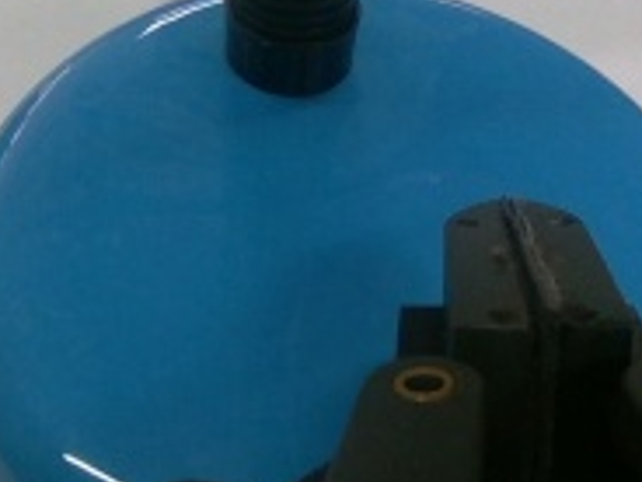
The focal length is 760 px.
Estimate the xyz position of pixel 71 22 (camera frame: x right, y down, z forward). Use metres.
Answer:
(-0.057, -0.051, 0.187)

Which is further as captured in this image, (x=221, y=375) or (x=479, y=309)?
(x=221, y=375)

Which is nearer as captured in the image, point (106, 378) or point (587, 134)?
point (106, 378)

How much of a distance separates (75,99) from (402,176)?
0.058 metres

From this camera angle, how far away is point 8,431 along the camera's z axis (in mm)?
107

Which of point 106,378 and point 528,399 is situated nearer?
point 528,399

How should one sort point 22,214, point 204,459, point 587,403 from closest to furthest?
point 587,403 < point 204,459 < point 22,214

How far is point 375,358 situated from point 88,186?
5.4cm

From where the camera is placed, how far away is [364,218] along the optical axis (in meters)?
0.125

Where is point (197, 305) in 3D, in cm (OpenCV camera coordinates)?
(-1.8, 1.0, 11.5)

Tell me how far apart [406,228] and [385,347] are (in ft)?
0.073

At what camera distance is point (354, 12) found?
138 millimetres

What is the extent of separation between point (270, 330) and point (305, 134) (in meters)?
0.039

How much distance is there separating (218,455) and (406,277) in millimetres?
39

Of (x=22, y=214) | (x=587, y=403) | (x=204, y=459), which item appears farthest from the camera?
(x=22, y=214)

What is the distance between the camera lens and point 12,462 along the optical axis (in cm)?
10.6

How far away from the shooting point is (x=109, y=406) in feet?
0.348

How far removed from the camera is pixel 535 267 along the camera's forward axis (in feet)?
0.281

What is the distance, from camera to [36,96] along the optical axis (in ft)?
0.457

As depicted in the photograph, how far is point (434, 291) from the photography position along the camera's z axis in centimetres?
11.7

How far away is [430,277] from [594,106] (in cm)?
5.5

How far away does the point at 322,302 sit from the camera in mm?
116

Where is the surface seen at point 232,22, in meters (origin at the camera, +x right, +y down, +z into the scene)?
(-0.015, -0.039, 0.139)
